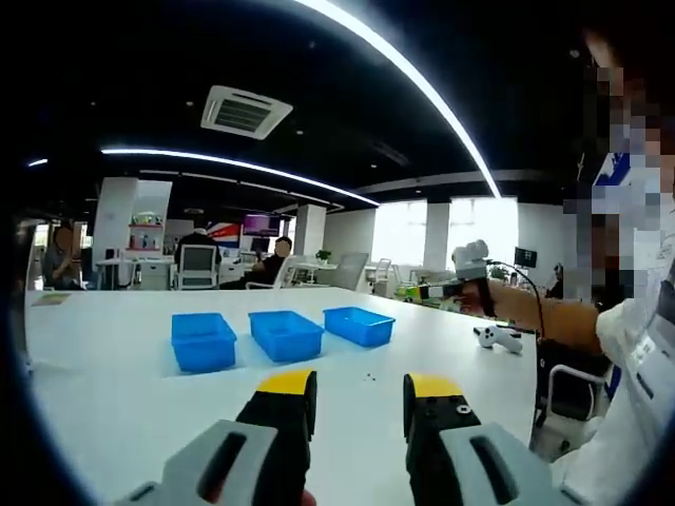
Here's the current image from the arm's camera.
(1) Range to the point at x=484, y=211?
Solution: 143.9 inches
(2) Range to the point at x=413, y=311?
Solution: 36.9 inches
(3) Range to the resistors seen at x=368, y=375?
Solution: 14.7 inches
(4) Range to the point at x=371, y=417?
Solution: 9.9 inches
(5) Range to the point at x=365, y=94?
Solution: 71.5 inches
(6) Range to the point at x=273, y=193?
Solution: 199.1 inches
